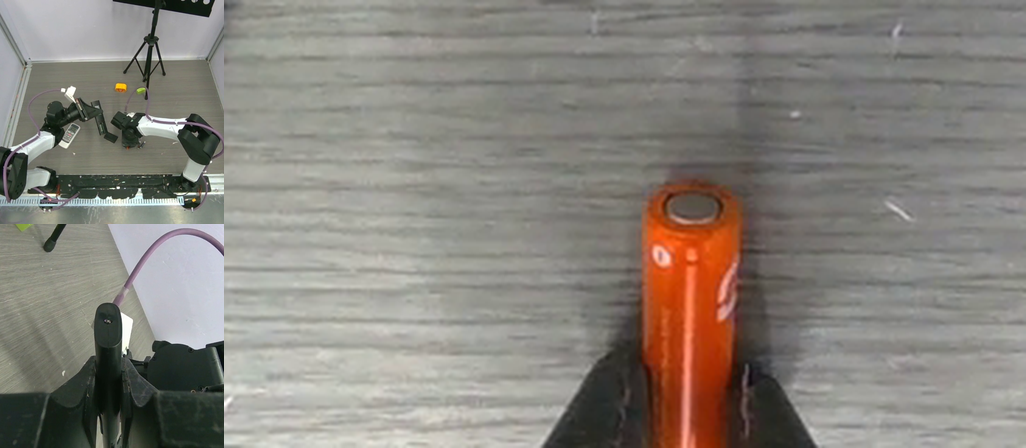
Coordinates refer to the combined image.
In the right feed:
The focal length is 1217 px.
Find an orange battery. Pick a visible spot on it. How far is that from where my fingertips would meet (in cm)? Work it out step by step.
Where the fingertips would meet: pixel (690, 394), depth ≈ 14.9 cm
Orange battery: pixel (688, 281), depth ≈ 12.7 cm
Forward = object depth - fingertip depth = 12.7 - 14.9 = -2.2 cm
Right of the fingertips ≈ 0.0 cm
Down from the fingertips ≈ -1.4 cm
Distance = √(forward² + right² + down²) = √((-2.2)² + 0.0² + (-1.4)²) = 2.6 cm
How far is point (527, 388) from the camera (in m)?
0.152
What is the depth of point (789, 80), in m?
0.123
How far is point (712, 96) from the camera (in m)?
0.125
